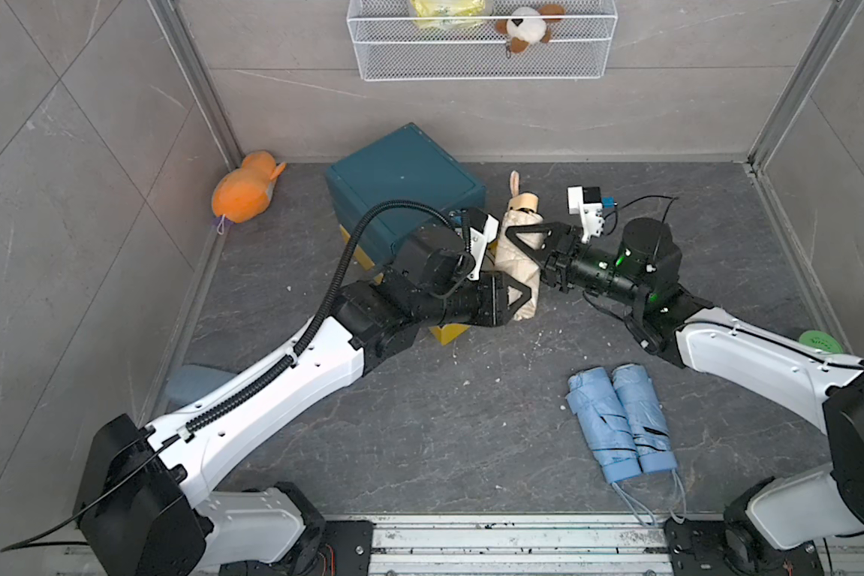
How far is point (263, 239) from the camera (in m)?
1.10
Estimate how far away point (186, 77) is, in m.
1.06
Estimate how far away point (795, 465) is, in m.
0.82
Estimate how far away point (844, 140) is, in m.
1.01
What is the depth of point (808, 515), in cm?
56.1
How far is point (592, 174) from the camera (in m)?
1.21
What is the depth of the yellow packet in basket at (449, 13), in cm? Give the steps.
Real span ≈ 12.7 cm
Edges: (409, 13), (489, 13)
Span in pixels = 489 - 409 = 80 px
Focal length ≈ 550 px
Distance = focal length · real span / span in pixels = 550 · 12.7 / 80 = 87.3 cm
